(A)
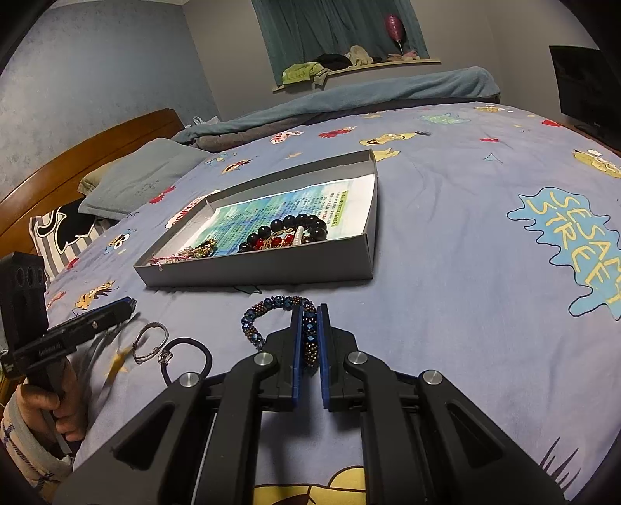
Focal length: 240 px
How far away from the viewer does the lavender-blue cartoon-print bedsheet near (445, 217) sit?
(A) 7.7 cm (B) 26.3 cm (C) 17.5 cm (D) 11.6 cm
C
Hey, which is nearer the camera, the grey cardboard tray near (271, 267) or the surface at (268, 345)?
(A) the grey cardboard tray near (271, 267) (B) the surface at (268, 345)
B
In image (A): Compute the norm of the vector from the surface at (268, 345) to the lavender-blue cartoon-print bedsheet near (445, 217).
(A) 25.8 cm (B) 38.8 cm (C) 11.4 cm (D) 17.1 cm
D
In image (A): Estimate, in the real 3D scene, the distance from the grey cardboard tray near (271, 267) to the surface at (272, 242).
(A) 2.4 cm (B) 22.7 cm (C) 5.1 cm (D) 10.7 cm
C
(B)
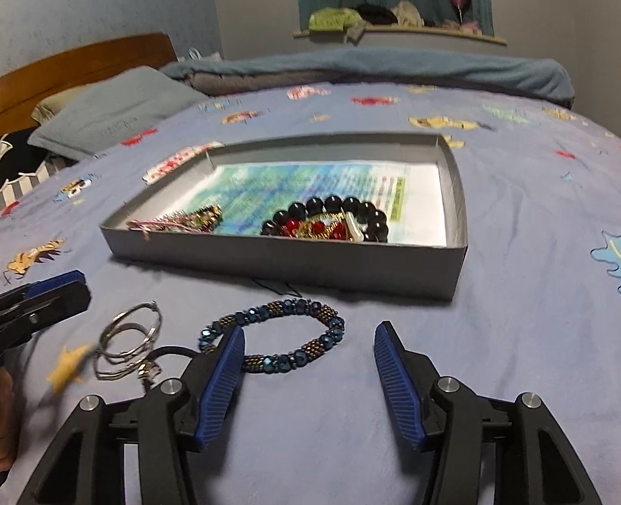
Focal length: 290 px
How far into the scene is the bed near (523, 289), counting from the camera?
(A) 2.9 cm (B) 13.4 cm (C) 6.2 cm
B
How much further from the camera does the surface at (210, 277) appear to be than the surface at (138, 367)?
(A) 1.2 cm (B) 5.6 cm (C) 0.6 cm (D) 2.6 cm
B
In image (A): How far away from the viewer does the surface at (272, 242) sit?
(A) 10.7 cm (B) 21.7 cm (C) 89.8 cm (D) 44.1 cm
B
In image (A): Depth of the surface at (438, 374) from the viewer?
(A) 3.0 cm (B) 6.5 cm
B
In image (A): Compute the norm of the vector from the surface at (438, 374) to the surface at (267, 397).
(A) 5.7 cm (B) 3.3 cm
A
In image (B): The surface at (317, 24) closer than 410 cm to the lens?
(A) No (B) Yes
B
